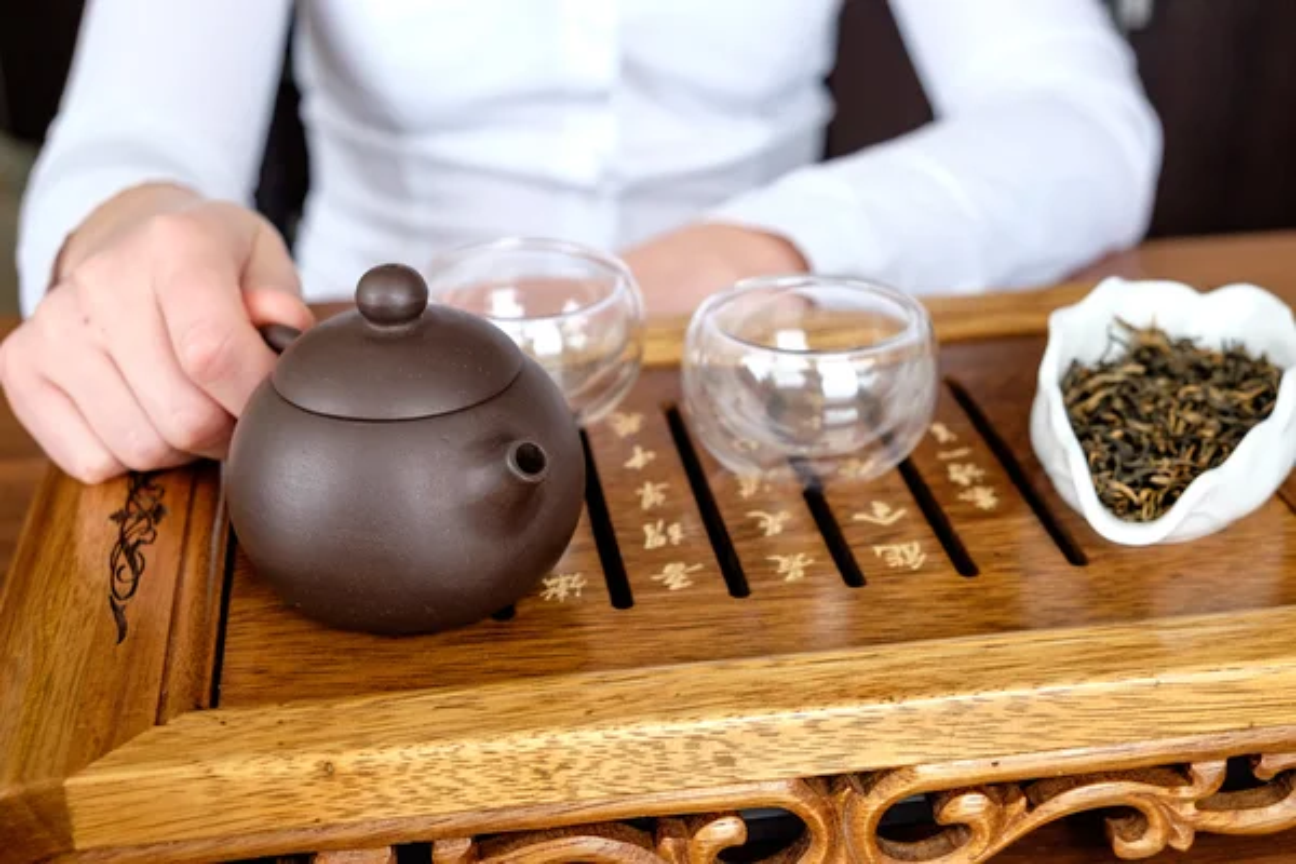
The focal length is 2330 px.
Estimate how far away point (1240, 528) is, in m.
0.677
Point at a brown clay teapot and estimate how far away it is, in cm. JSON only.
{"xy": [402, 465], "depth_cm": 59.7}
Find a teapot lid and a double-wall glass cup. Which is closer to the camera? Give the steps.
Teapot lid: pixel (396, 355), depth ≈ 60.7 cm
Double-wall glass cup: pixel (811, 376), depth ≈ 68.3 cm
Comparison: 60.7 < 68.3
Closer to the camera: teapot lid
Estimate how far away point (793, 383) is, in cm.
68.7
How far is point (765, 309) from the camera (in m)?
0.739
